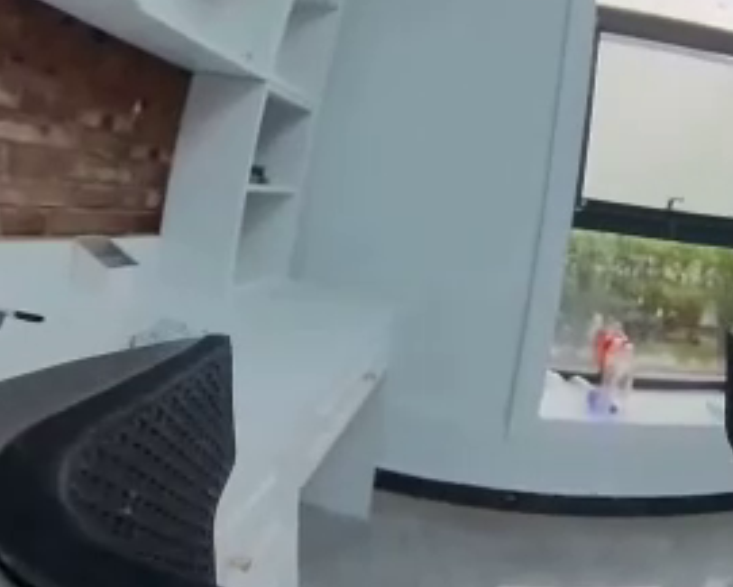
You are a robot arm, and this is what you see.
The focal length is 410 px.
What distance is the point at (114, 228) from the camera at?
I'd say 1.025 meters.
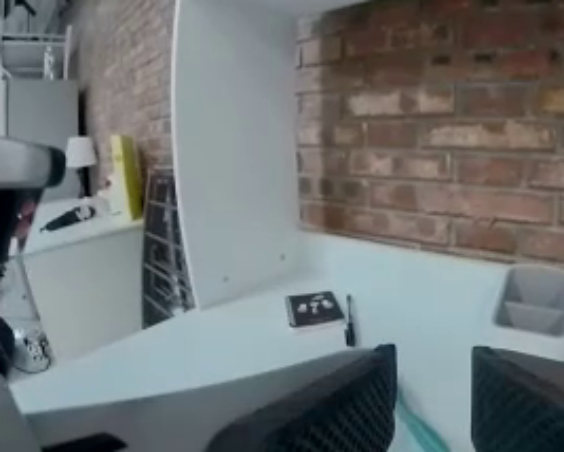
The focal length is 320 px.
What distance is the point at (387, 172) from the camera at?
I'd say 0.575 meters.
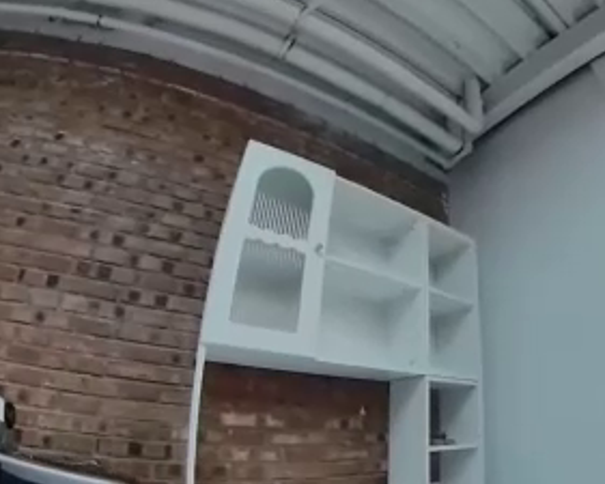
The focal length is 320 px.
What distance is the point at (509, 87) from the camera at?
I'd say 1.558 meters.
